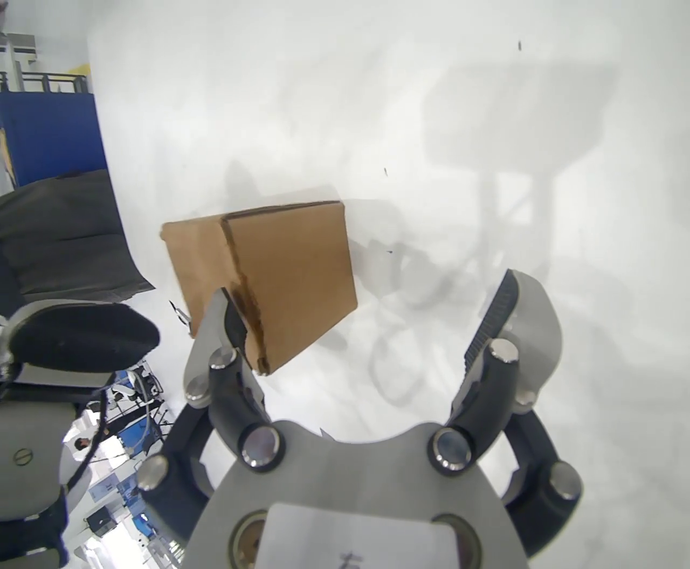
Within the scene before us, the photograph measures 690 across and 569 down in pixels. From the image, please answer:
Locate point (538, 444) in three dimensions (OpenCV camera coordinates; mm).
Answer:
(51, 49, 70)

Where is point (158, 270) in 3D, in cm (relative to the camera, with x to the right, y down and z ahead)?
(-33.0, 0.1, 40.9)

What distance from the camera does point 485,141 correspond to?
0.114m

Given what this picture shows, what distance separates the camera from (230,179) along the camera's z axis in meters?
0.223

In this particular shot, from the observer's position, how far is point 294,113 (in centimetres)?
16.5

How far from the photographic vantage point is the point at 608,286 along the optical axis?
10.5cm

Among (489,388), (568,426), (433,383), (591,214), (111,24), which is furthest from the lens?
(111,24)

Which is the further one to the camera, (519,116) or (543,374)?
(519,116)

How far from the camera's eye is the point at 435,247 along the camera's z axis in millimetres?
141

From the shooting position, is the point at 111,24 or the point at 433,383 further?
the point at 111,24

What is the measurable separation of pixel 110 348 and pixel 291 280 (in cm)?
9.5

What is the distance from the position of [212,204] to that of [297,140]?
0.445 ft

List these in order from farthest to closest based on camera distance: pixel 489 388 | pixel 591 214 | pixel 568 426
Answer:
pixel 568 426, pixel 591 214, pixel 489 388

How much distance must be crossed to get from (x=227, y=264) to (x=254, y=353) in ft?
0.157

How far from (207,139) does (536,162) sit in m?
0.254

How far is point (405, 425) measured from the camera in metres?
0.202

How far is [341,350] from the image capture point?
21.4 cm

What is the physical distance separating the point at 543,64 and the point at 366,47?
8.2cm

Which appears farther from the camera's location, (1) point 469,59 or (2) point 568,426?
(2) point 568,426

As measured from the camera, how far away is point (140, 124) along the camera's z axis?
0.294m

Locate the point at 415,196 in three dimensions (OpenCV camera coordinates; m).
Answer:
(0.033, -0.040, 0.139)

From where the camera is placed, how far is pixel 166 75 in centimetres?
23.3

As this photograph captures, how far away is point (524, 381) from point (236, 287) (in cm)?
11.4
